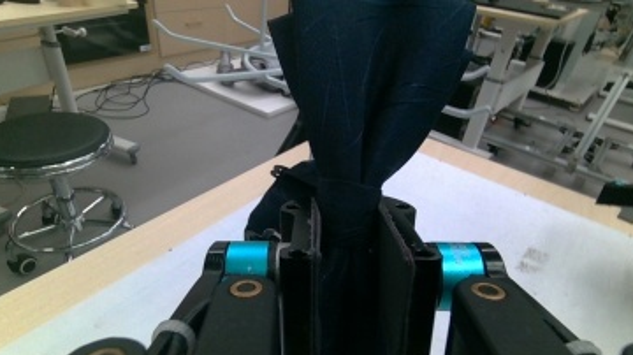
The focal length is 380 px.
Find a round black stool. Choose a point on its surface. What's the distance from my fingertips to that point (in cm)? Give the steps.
Where the fingertips would meet: pixel (340, 235), depth ≈ 11.4 cm
Round black stool: pixel (37, 146), depth ≈ 92.9 cm
Forward = object depth − fingertip depth = 92.9 − 11.4 = 81.5 cm
Right of the fingertips ≈ -67.3 cm
Down from the fingertips ≈ -16.4 cm
Straight-line distance = √(forward² + right² + down²) = √(81.5² + (-67.3)² + (-16.4)²) = 107.0 cm
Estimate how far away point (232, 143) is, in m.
1.91
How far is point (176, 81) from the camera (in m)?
2.49
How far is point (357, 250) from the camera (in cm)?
10.2
